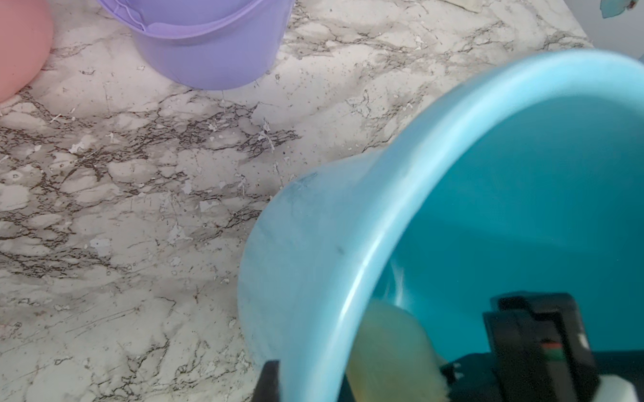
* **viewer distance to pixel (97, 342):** 22.6cm
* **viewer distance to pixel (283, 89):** 35.1cm
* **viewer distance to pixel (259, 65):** 31.8cm
